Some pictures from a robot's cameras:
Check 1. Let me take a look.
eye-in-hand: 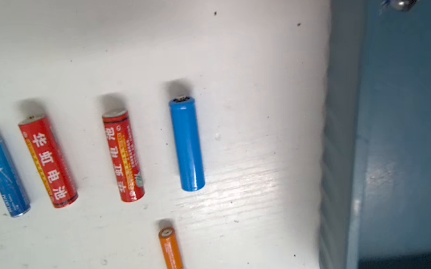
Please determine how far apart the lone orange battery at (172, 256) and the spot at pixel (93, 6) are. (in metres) Approximately 0.139 m.
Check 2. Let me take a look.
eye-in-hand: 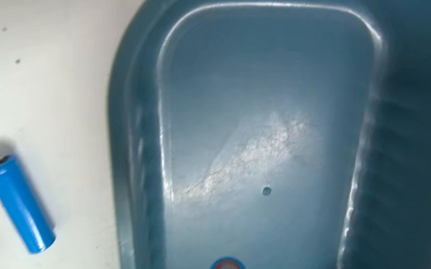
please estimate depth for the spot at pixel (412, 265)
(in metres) Approximately 0.188 m.
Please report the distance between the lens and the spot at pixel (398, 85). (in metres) Approximately 0.184 m.
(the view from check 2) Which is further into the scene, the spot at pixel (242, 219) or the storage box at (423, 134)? The spot at pixel (242, 219).
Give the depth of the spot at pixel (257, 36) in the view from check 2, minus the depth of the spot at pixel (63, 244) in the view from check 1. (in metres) -0.040 m.
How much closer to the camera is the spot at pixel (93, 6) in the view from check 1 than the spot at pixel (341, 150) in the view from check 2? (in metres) 0.046 m.
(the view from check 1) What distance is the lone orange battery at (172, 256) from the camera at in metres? Approximately 0.199 m.
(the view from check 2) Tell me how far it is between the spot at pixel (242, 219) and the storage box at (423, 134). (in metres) Approximately 0.117 m.
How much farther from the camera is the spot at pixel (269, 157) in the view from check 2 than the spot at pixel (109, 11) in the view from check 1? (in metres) 0.035 m.
